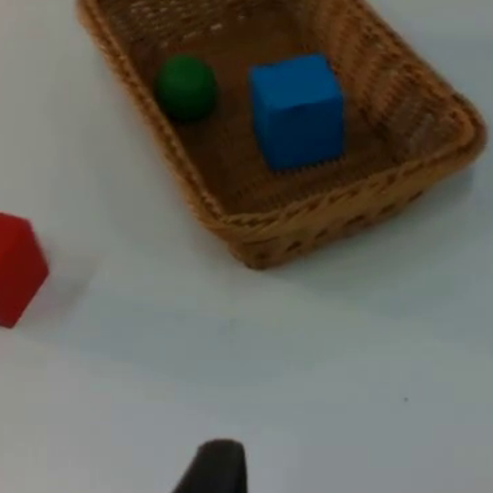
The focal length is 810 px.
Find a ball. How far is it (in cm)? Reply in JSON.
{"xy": [185, 85], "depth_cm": 55.9}
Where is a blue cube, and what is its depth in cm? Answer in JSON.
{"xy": [296, 93], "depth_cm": 51.6}
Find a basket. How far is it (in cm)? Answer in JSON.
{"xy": [248, 2], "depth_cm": 65.6}
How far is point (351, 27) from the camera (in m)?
0.587
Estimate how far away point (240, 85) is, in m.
0.611
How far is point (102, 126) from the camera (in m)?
0.606
